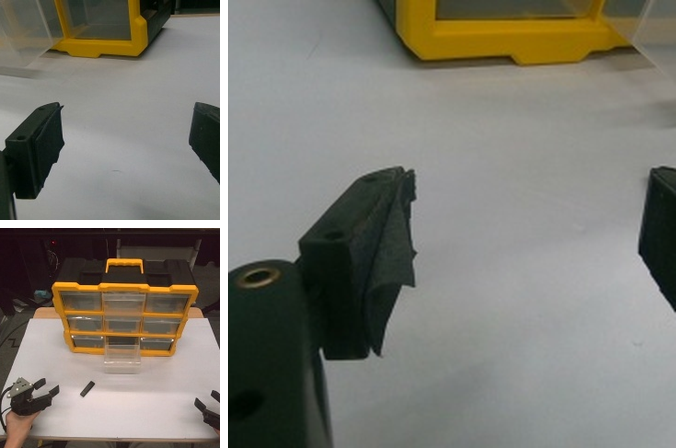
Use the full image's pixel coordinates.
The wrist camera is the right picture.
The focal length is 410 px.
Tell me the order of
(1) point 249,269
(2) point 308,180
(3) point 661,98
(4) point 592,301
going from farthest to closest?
(3) point 661,98, (2) point 308,180, (4) point 592,301, (1) point 249,269

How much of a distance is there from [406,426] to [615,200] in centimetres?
13.8

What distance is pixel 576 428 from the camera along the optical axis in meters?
0.124

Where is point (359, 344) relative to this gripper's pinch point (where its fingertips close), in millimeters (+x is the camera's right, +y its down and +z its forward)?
(-37, 28, -24)

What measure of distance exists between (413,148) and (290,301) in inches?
5.57

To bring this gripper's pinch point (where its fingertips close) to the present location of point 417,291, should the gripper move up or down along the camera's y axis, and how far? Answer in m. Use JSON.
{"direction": "down", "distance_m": 0.029}

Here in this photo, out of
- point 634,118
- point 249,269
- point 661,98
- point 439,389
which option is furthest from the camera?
point 661,98

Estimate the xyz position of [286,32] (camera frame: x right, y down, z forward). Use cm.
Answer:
(-9.9, -11.7, 26.1)

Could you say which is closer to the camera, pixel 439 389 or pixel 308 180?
pixel 439 389

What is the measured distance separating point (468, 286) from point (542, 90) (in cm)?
15.6

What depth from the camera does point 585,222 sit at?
181 millimetres

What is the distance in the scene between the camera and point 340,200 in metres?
0.093

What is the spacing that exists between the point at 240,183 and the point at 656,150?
0.698 ft

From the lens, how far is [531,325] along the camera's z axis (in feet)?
0.478

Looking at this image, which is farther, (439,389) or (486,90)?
(486,90)

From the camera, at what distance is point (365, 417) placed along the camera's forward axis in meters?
0.123

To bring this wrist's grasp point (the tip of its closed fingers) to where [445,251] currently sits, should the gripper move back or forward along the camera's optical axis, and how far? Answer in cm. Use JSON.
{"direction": "forward", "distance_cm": 5.8}

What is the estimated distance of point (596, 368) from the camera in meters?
0.137

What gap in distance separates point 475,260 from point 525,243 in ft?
0.079

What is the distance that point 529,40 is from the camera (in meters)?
0.254

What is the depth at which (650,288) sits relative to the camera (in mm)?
160

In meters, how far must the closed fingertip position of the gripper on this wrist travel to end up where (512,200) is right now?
0.080

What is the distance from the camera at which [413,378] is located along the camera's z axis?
0.431 ft

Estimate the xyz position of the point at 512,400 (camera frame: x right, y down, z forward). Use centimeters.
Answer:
(2.0, 5.7, 12.8)

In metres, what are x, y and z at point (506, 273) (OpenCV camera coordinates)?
(0.022, 0.020, 0.160)

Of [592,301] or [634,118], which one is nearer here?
[592,301]
